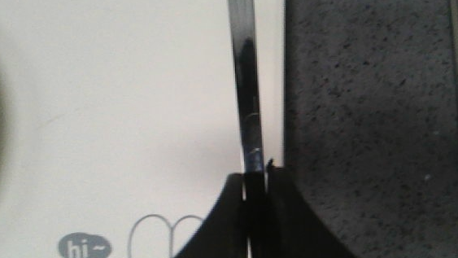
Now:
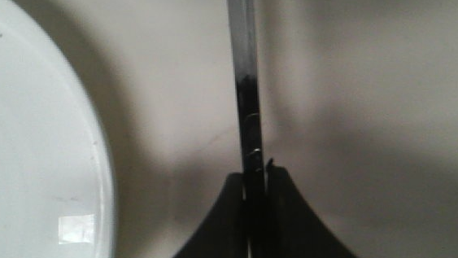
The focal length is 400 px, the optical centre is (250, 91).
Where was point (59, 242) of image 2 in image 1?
out of view
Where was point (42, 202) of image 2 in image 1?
out of view
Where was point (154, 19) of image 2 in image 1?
[22, 44]
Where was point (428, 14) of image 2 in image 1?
[178, 55]
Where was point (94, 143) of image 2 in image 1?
out of view
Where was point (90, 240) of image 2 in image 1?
out of view
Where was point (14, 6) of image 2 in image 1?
out of view
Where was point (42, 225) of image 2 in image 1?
out of view
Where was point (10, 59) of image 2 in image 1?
out of view
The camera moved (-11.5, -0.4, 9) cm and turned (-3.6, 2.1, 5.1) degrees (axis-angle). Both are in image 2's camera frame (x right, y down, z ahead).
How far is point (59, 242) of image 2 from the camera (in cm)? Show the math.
Same point in image 1: out of view, so can't triangulate
Depth ≈ 14.7 cm
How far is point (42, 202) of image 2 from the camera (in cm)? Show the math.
Same point in image 1: out of view, so can't triangulate
Depth ≈ 14.9 cm
